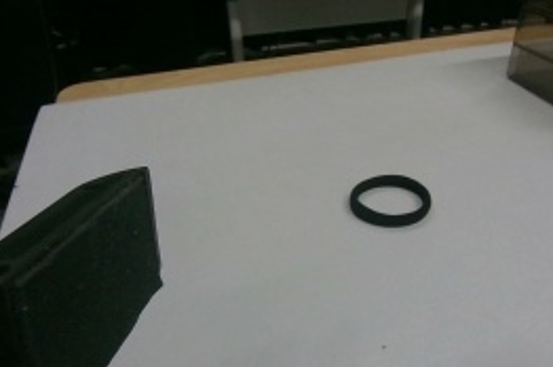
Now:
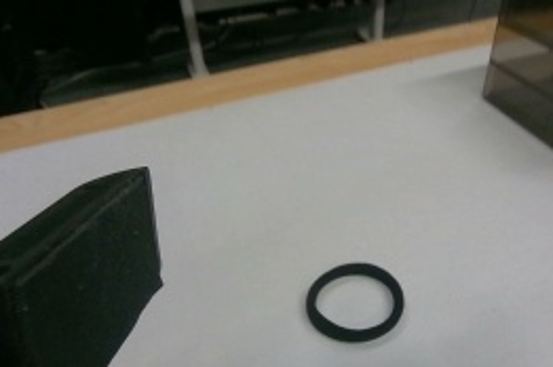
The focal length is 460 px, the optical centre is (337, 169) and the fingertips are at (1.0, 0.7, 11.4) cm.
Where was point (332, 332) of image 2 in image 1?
[371, 218]
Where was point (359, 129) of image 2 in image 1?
[397, 94]
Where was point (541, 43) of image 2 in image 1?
out of view
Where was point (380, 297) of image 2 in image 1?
[412, 199]
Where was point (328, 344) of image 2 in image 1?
[367, 226]
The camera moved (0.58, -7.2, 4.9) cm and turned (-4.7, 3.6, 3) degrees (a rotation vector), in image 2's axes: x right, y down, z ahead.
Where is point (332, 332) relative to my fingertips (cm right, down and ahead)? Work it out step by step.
Match in image 1: (371, 218)
Lens distortion: small
Without the rotation = (371, 218) rotated by (4.7, -3.6, -3) degrees = (343, 179)
Shift in y = 179 − 332 = -153 px
Pixels from centre = 179 − 169 = 10 px
Depth = (focal length × move down − pixels from centre × move ahead) ÷ shift = (460 × (-7.2) − 10 × 4.9) ÷ (-153) = (-3312 − 49) ÷ (-153) = -3361 ÷ (-153) = 22.0 cm
Right of the camera = (x − centre x) × depth ÷ focal length = (332 − 337) × 22.0 ÷ 460 = -0.2 cm
Down from the camera = (y − centre y) × depth ÷ focal length = (332 − 169) × 22.0 ÷ 460 = 7.8 cm
From the fingertips = (right, down, depth) − fingertips = (-0.2, 7.8, 22.0) − (1.0, 0.7, 11.4) = (-1.2, 7.1, 10.6) cm
Would closing now pinch that exact spot? no
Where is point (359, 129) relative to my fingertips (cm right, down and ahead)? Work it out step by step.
Match in image 1: (397, 94)
Lens distortion: small
Without the rotation = (397, 94) rotated by (4.7, -3.6, -3) degrees = (364, 53)
Shift in y = 53 − 129 = -76 px
Pixels from centre = 53 − 169 = -116 px
Depth = (focal length × move down − pixels from centre × move ahead) ÷ shift = (460 × (-7.2) − (-116) × 4.9) ÷ (-76) = (-3312 − (-568.4)) ÷ (-76) = -2743.6 ÷ (-76) = 36.1 cm
Right of the camera = (x − centre x) × depth ÷ focal length = (359 − 337) × 36.1 ÷ 460 = 1.7 cm
Down from the camera = (y − centre y) × depth ÷ focal length = (129 − 169) × 36.1 ÷ 460 = -3.1 cm
From the fingertips = (right, down, depth) − fingertips = (1.7, -3.1, 36.1) − (1.0, 0.7, 11.4) = (0.7, -3.8, 24.7) cm
Would closing now pinch that exact spot? no
